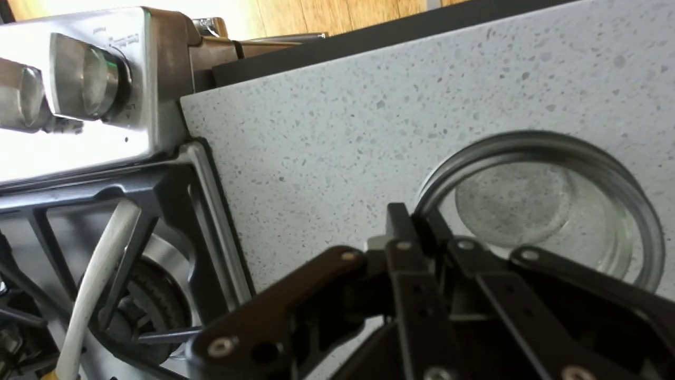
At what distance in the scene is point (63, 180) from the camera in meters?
0.321

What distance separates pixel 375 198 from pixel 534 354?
0.600 feet

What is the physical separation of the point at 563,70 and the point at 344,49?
135 mm

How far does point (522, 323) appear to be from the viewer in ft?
0.278

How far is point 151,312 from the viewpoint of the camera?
36.2cm

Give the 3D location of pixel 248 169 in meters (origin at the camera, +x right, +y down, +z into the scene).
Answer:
(-0.066, -0.016, 0.279)

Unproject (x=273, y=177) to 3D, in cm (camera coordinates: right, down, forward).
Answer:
(-4.7, -1.0, 27.5)

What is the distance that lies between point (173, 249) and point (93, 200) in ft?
0.341

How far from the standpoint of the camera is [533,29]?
0.640 ft

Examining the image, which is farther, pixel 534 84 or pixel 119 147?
pixel 119 147

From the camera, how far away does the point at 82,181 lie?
12.19 inches

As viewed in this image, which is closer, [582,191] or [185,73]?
[582,191]

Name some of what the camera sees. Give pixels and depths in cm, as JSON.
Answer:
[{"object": "lid", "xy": [538, 143], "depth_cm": 15.9}]

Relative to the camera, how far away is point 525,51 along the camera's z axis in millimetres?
199

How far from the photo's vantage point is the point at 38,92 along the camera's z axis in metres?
0.286

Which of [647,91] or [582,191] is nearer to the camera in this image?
[647,91]

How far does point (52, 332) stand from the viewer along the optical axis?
41.0 centimetres

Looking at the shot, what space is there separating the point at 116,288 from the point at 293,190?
16.8 centimetres
